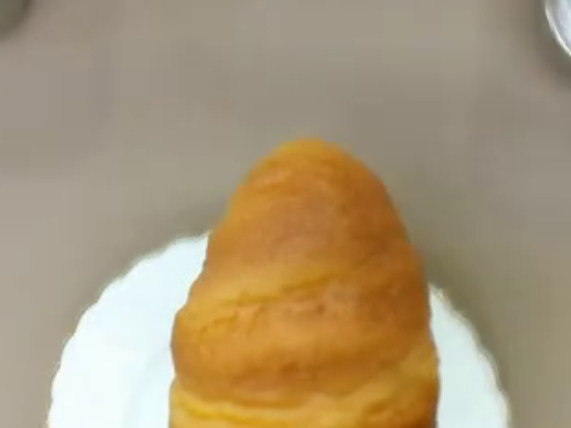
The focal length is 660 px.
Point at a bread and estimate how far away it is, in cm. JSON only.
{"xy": [305, 388], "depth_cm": 9.7}
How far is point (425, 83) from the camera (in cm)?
25.9
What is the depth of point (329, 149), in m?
0.105
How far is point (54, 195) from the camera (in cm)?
30.0
